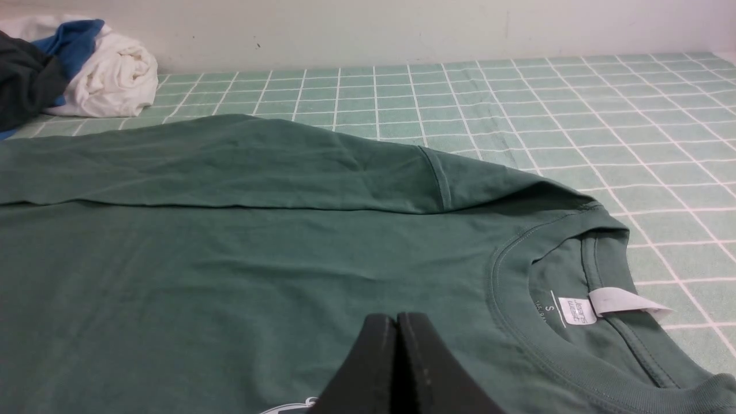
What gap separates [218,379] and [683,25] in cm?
74.6

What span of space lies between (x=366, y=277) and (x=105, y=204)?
25.1cm

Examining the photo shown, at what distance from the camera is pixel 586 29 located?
717 millimetres

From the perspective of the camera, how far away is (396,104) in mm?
624

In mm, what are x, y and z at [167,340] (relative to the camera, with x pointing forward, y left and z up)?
(325, 123, -82)

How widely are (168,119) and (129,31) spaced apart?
209 mm

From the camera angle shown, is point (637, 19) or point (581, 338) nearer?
point (581, 338)

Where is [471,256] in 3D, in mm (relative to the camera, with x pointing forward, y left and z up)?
(378, -76, -36)

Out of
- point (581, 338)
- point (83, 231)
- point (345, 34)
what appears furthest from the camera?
point (345, 34)

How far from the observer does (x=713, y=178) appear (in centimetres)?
45.0

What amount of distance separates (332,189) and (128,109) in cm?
31.9

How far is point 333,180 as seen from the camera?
467 mm

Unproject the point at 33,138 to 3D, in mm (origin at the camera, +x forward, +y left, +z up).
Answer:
(584, 366, 74)

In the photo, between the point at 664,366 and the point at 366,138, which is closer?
the point at 664,366

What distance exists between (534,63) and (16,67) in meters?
0.636

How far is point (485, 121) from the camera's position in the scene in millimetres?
570

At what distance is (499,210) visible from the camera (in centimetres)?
42.4

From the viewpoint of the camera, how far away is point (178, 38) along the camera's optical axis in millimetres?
739

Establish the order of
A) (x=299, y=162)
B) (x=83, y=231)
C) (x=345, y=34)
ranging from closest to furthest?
(x=83, y=231) < (x=299, y=162) < (x=345, y=34)

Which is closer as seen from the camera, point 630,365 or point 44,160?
point 630,365

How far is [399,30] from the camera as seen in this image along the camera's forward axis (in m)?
0.721

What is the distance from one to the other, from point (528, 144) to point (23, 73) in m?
0.556

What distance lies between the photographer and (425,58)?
74.4 cm
